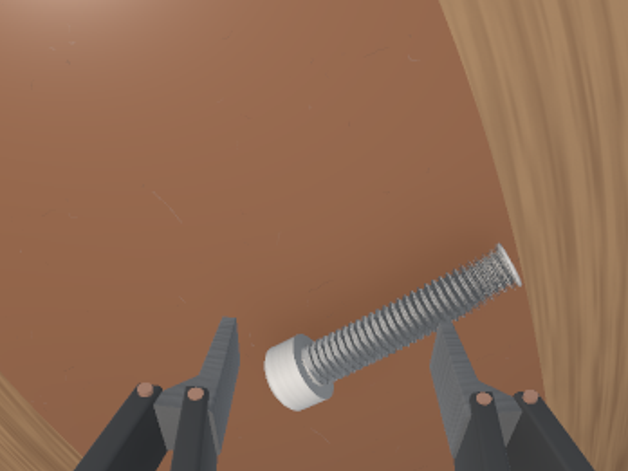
Prompt: does the spot at (x=334, y=163) exceed 10 inches in distance from the camera
Reply YES or NO.
Response: NO

Prompt: Between the bolt at (x=381, y=332) and the spot at (x=334, y=163), what's the distance? No need to be exact.
Response: 3 inches or so.

Prompt: Let me know the depth of the bolt at (x=381, y=332). No need to be exact.
Response: Close to 7 inches.

Prompt: please estimate depth for the spot at (x=406, y=130)
No need to be exact.
Response: 6 inches, roughly.

Prompt: how about the spot at (x=199, y=249), is it farther than 5 inches from the camera
Reply YES or NO.
Response: YES

